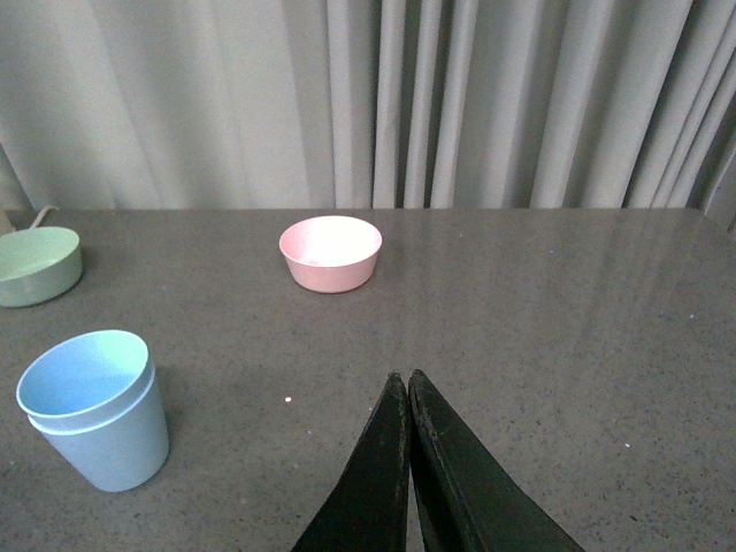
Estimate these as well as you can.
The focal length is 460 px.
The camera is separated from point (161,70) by 0.621 metres.
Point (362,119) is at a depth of 0.638 metres.
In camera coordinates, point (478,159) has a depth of 0.691 metres.
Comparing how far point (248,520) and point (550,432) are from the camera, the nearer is point (248,520).
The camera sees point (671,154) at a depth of 0.647 metres.
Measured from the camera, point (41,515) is 0.308 metres away.
